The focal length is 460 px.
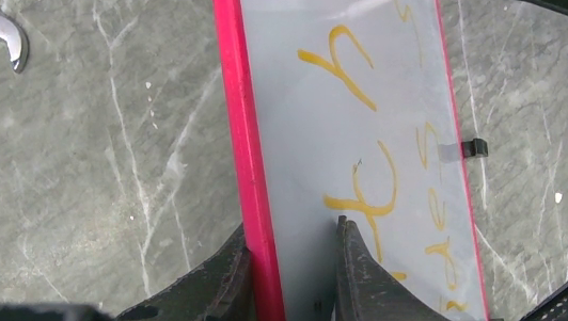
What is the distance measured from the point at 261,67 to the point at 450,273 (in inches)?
8.31

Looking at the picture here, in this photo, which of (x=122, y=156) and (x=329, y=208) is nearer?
(x=329, y=208)

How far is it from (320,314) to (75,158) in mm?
259

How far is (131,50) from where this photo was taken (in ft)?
1.115

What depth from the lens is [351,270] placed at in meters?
0.099

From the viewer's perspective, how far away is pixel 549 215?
0.403m

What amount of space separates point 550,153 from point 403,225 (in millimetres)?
284

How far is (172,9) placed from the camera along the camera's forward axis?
34.8 cm

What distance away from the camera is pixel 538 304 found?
0.394m

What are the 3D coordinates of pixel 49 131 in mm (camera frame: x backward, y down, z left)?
(-325, -19, 157)

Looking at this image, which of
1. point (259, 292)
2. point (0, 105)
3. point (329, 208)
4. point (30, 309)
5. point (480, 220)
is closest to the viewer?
point (30, 309)

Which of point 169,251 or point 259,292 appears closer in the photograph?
point 259,292

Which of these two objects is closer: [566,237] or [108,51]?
[108,51]

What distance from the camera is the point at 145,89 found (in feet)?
1.114

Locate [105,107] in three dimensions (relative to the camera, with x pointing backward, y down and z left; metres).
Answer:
(-0.333, -0.037, 0.124)

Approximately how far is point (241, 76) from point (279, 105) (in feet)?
0.053

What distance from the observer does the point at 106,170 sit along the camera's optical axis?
0.330 metres

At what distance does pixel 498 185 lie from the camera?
39.4cm

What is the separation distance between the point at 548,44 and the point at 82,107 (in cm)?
40.4

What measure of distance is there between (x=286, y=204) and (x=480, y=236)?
0.324 m

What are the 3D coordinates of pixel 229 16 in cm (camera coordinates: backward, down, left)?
(-11.1, -3.4, 1.3)

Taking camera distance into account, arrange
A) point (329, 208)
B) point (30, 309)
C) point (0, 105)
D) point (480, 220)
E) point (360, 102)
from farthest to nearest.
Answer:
1. point (480, 220)
2. point (0, 105)
3. point (360, 102)
4. point (329, 208)
5. point (30, 309)

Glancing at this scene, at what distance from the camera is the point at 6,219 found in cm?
31.5
